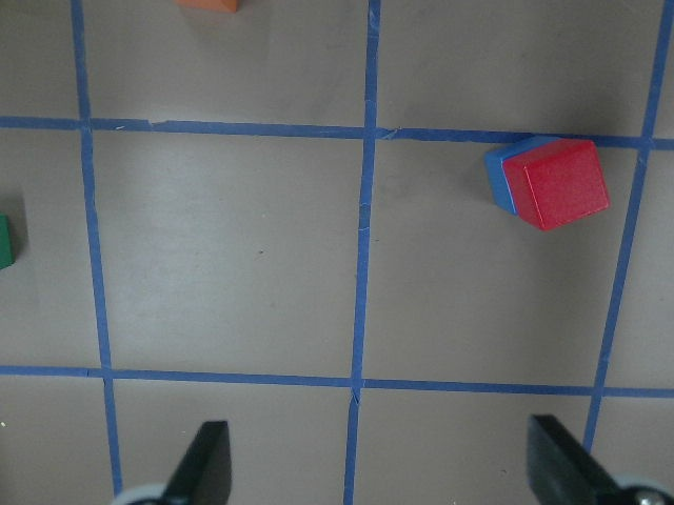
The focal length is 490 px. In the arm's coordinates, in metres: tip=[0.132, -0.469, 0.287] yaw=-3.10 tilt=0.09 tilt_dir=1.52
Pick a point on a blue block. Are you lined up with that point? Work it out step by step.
Blue block: pixel (495, 158)
Going straight down, the gripper lands at: (357, 257)
Error right in the image ≈ 0.110 m
Error up in the image ≈ 0.087 m
Image right, in the arm's axes = (cos(yaw), sin(yaw)) = (cos(-3.10), sin(-3.10)) = (-0.999, -0.042)
Image up, in the arm's axes = (-sin(yaw), cos(yaw)) = (0.042, -0.999)
Move = error right × image right + error up × image up = 0.110 × (-0.999, -0.042) + 0.087 × (0.042, -0.999) = (-0.106, -0.092) m
Goal = tip + move = (0.132, -0.469) + (-0.106, -0.092) = (0.026, -0.561) m
Length of the move = √((-0.106)² + (-0.092)²) = 0.140 m
Lined up (within 0.02 m)? 0.140 ≥ 0.02, so no
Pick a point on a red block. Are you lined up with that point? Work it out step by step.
Red block: pixel (555, 179)
Going straight down, the gripper lands at: (357, 257)
Error right in the image ≈ 0.133 m
Error up in the image ≈ 0.072 m
Image right, in the arm's axes = (cos(yaw), sin(yaw)) = (cos(-3.10), sin(-3.10)) = (-0.999, -0.042)
Image up, in the arm's axes = (-sin(yaw), cos(yaw)) = (0.042, -0.999)
Move = error right × image right + error up × image up = 0.133 × (-0.999, -0.042) + 0.072 × (0.042, -0.999) = (-0.130, -0.078) m
Goal = tip + move = (0.132, -0.469) + (-0.130, -0.078) = (0.002, -0.547) m
Length of the move = √((-0.130)² + (-0.078)²) = 0.152 m
Lined up (within 0.02 m)? 0.152 ≥ 0.02, so no
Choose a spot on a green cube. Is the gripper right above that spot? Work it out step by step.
Green cube: pixel (5, 246)
Going straight down, the gripper lands at: (357, 257)
Error right in the image ≈ -0.316 m
Error up in the image ≈ 0.018 m
Image right, in the arm's axes = (cos(yaw), sin(yaw)) = (cos(-3.10), sin(-3.10)) = (-0.999, -0.042)
Image up, in the arm's axes = (-sin(yaw), cos(yaw)) = (0.042, -0.999)
Move = error right × image right + error up × image up = -0.316 × (-0.999, -0.042) + 0.018 × (0.042, -0.999) = (0.316, -0.005) m
Goal = tip + move = (0.132, -0.469) + (0.316, -0.005) = (0.448, -0.474) m
Length of the move = √(0.316² + (-0.005)²) = 0.316 m
Lined up (within 0.02 m)? 0.316 ≥ 0.02, so no
